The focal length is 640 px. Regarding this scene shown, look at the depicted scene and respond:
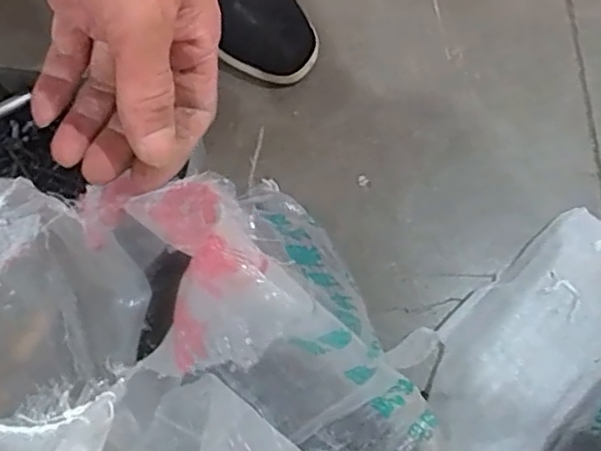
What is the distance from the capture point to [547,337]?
53.9 centimetres

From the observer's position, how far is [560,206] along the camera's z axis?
0.60 meters

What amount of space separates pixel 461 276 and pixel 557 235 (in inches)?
3.57

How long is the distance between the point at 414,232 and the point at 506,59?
0.21 m

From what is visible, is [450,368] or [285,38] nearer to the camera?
[450,368]

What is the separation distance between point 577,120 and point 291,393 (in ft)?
1.36

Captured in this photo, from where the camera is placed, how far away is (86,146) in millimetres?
294

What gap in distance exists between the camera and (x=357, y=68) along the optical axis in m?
0.64

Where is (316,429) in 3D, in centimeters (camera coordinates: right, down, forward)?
(1.1, 14.7, 46.1)

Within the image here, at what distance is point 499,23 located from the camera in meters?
0.67

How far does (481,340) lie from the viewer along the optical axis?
1.785ft

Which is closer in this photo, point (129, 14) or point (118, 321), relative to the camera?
point (129, 14)

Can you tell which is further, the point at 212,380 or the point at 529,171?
the point at 529,171

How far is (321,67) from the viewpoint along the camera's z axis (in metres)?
0.63

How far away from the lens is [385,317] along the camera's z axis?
572 millimetres

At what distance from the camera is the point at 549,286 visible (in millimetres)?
554

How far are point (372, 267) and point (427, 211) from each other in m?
0.07

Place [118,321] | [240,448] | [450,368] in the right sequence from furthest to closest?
[450,368]
[118,321]
[240,448]

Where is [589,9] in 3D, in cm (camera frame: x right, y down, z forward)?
(30.1, -22.6, 68.3)

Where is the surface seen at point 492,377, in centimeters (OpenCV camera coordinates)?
(15.7, 12.5, 53.1)

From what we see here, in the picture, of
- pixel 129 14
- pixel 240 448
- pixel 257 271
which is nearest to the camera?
pixel 129 14

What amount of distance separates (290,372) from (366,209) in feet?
0.75

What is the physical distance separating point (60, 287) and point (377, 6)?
43.3cm
